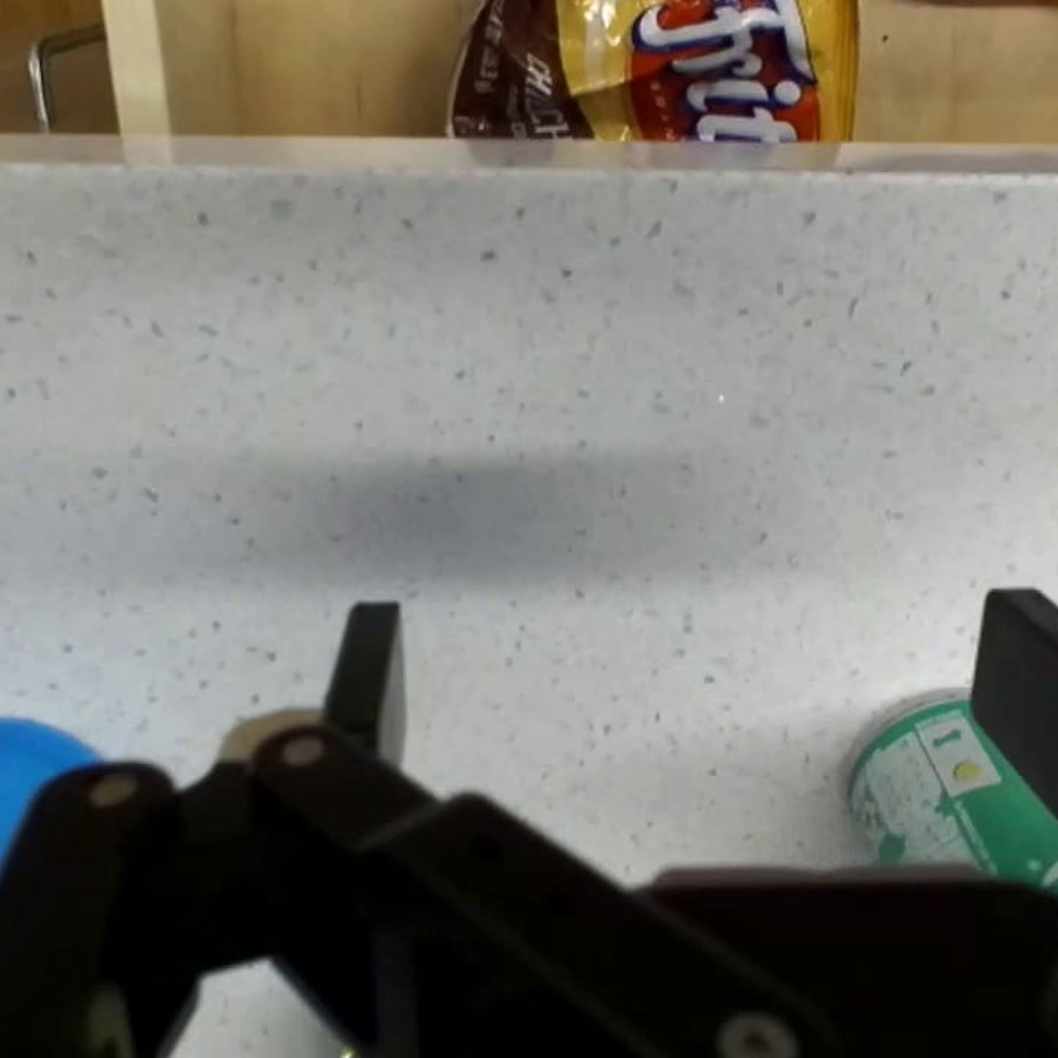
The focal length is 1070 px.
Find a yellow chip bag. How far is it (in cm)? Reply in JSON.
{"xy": [581, 68], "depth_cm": 29.7}
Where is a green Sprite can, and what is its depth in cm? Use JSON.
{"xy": [947, 810], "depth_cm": 24.6}
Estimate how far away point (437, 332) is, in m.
0.230
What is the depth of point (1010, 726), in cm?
15.0
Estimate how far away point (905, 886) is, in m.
0.093
